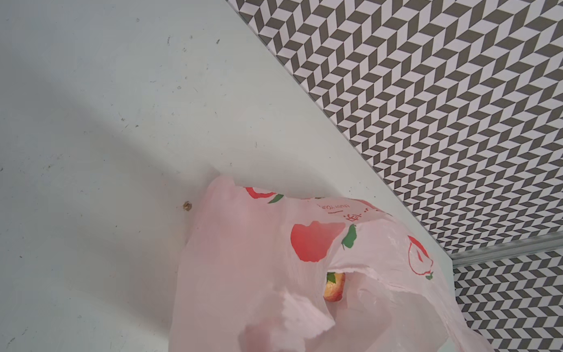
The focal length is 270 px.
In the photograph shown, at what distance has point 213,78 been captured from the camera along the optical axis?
438mm

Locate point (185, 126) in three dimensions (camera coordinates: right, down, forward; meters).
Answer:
(-0.128, -0.059, 0.371)

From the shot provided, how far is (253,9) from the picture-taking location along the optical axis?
555 millimetres

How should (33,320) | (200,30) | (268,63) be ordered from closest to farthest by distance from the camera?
(33,320) → (200,30) → (268,63)

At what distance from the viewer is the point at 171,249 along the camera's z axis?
295mm

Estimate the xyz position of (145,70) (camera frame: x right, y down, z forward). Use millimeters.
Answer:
(-173, -123, 362)

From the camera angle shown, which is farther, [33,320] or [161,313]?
[161,313]

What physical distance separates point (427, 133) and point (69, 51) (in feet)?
2.176

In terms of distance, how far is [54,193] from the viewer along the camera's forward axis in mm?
244

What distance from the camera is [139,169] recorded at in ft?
1.004

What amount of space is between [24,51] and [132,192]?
0.522ft

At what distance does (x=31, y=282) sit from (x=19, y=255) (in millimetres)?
23

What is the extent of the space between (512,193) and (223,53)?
0.769 meters

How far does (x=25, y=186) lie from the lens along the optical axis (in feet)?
0.763

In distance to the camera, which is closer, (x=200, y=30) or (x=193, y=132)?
(x=193, y=132)

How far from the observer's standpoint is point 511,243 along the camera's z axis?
849 mm

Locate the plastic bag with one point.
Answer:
(227, 268)

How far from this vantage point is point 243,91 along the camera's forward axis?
47.6cm
